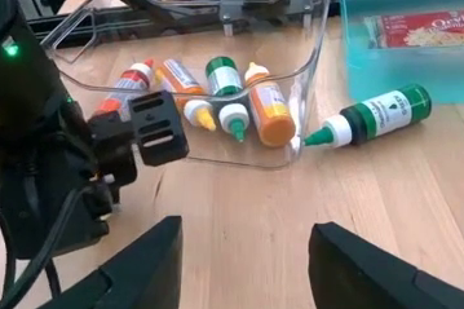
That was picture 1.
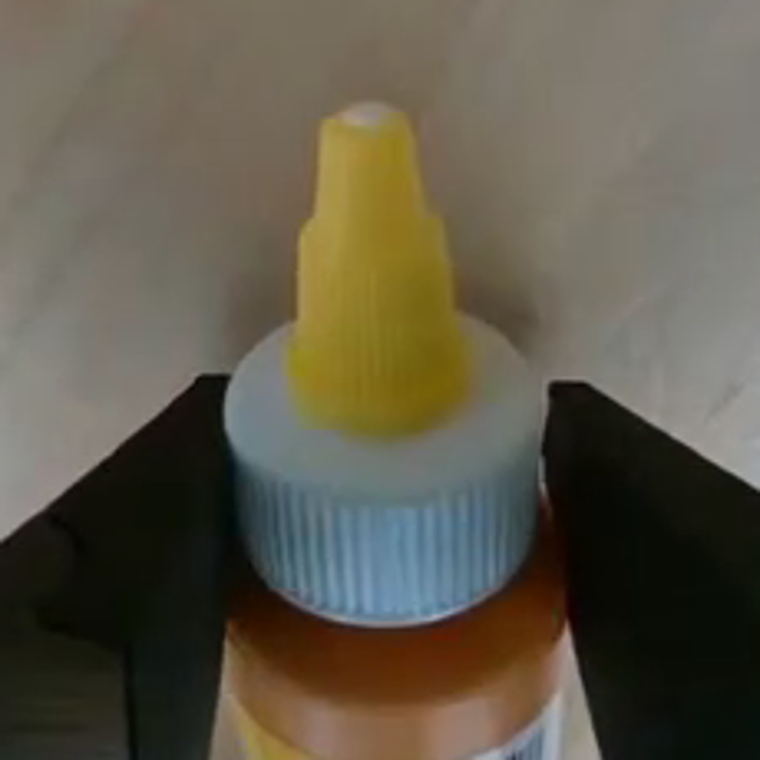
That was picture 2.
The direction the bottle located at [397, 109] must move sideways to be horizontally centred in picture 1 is left.
